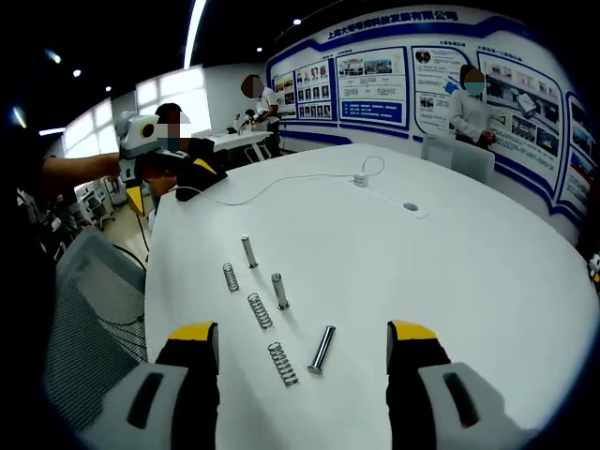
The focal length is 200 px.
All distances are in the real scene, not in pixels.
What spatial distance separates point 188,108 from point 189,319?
15.687 ft

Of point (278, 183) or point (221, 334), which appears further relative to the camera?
point (278, 183)

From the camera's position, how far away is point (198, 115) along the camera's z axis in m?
3.417

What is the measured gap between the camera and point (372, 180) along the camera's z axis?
58.7cm

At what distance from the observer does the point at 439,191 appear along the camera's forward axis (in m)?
0.514

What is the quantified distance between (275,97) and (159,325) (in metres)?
2.919

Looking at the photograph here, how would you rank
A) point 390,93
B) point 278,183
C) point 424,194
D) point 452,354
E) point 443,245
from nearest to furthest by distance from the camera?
point 452,354 < point 443,245 < point 424,194 < point 278,183 < point 390,93

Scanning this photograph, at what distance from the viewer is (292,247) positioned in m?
0.346

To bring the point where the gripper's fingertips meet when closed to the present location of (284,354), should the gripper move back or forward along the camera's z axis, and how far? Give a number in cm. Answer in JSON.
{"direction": "forward", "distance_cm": 6.3}

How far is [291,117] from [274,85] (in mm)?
1050

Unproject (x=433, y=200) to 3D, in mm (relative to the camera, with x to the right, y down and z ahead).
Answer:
(366, -91, 465)

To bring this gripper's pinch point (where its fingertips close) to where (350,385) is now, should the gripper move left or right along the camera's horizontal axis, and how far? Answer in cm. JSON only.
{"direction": "right", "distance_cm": 4.3}

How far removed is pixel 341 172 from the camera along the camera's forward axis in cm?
66.4

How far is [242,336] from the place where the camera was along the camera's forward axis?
0.687ft

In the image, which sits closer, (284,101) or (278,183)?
(278,183)

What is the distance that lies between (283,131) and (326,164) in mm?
3935

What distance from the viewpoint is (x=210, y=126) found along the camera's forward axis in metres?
3.691

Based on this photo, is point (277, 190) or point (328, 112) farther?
point (328, 112)

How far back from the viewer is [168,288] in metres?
0.273

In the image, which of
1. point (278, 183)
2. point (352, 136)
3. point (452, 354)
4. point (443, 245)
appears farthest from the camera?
point (352, 136)

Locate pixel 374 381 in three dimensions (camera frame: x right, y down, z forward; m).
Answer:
(0.073, 0.153, 0.152)

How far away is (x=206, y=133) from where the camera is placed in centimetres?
372.7

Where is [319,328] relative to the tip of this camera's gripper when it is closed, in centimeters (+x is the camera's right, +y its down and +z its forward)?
(1.5, 5.2, 9.0)

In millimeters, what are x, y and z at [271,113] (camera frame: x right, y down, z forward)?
(-442, -1639, 2365)

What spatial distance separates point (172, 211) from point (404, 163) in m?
0.929

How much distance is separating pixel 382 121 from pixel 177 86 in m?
4.244

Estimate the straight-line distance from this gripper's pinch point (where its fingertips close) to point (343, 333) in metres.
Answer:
0.108
